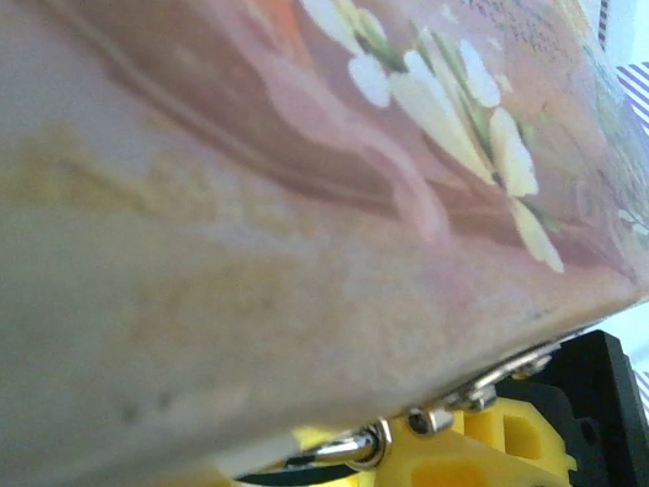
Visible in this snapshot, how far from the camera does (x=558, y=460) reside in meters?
0.128

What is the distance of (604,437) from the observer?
140 mm

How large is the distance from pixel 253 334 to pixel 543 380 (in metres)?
0.143

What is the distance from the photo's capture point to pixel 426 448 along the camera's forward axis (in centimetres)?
7.4

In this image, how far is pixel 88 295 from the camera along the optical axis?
4.2 centimetres

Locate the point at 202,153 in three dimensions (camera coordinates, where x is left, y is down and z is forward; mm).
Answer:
(13, -10, 52)

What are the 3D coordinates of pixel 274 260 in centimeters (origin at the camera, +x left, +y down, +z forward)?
(0.6, 0.2, 5.3)

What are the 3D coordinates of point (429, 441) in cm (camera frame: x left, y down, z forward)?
(-1.6, 3.1, 7.5)

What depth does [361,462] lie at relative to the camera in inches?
2.78

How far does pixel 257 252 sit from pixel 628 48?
674 millimetres

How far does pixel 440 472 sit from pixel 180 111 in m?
0.061

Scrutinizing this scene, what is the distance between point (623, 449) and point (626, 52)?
0.585 metres

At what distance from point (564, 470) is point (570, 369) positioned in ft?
0.130

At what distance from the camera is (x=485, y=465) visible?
69 mm

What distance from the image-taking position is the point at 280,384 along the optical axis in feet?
0.160

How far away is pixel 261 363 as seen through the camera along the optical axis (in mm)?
48

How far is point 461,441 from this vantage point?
7.5 centimetres
